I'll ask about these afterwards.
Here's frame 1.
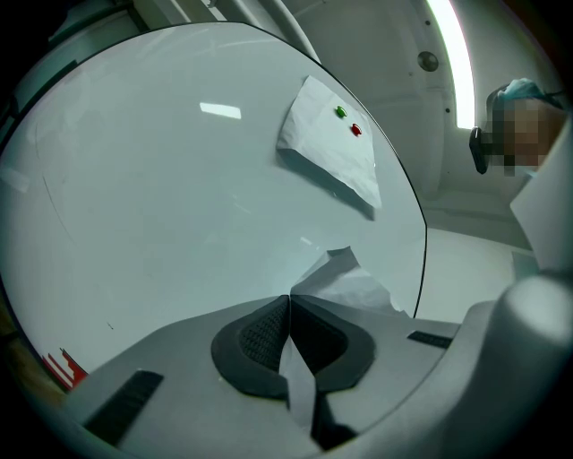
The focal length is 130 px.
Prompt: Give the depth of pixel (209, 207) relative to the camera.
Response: The camera's distance to pixel (209, 207) comes out to 104 mm.

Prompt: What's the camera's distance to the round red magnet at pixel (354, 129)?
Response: The camera is separated from the round red magnet at pixel (354, 129) by 240 mm.

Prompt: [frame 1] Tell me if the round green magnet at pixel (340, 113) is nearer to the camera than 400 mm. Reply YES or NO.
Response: YES

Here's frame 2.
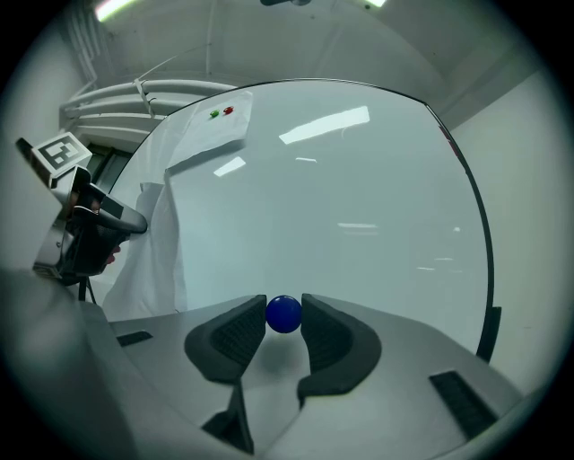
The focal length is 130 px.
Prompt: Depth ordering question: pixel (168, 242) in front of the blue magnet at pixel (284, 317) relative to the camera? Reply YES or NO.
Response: NO

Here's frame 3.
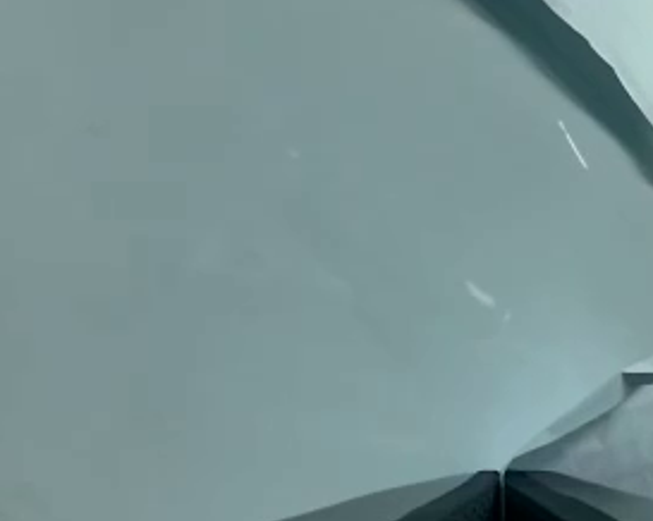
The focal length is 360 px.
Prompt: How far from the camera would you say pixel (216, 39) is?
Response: From the viewpoint of this photo, pixel (216, 39) is 94 mm away.

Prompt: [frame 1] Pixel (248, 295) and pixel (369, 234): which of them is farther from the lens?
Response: Between pixel (248, 295) and pixel (369, 234), the greater distance from the camera belongs to pixel (369, 234).

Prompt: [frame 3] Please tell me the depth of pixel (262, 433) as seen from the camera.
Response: The camera depth at pixel (262, 433) is 86 mm.

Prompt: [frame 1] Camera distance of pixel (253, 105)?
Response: In camera coordinates, pixel (253, 105) has a depth of 137 mm.

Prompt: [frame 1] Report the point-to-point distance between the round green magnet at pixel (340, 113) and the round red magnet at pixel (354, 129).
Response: From the round green magnet at pixel (340, 113) to the round red magnet at pixel (354, 129) it is 47 mm.

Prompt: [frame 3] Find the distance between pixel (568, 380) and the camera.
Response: The picture puts pixel (568, 380) at a depth of 106 mm.

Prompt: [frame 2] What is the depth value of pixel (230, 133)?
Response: Relative to the camera, pixel (230, 133) sits at a depth of 222 mm.

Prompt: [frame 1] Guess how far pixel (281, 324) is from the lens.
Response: From where the picture was taken, pixel (281, 324) is about 87 mm away.

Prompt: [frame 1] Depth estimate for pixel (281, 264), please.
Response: The picture puts pixel (281, 264) at a depth of 127 mm.

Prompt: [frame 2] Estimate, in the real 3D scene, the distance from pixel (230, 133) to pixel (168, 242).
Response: The 3D distance between pixel (230, 133) and pixel (168, 242) comes to 222 mm.

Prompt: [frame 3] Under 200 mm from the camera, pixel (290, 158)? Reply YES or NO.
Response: YES

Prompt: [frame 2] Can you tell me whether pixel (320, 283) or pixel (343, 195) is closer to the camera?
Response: Of pixel (320, 283) and pixel (343, 195), the one in front from the camera's view is pixel (320, 283).

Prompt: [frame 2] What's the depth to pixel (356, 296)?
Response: The camera sees pixel (356, 296) at a depth of 110 mm.

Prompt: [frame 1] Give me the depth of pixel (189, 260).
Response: The estimated depth of pixel (189, 260) from the camera is 91 mm.

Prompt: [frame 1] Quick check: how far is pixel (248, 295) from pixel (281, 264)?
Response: A string stretched from pixel (248, 295) to pixel (281, 264) would measure 41 mm.

